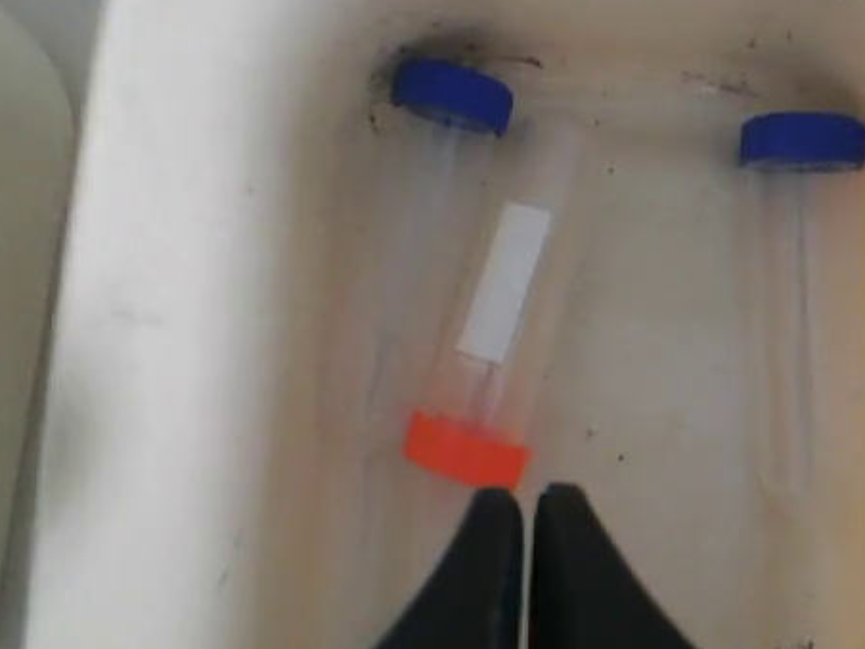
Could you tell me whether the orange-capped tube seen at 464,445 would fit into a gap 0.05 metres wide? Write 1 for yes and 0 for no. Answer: 1
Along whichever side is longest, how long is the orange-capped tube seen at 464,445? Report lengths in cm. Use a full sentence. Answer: Measured end to end, the orange-capped tube seen at 464,445 is approximately 10.9 centimetres.
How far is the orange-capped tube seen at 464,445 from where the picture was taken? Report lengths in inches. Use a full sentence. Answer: The range from the camera to the orange-capped tube seen at 464,445 is 10.3 inches.
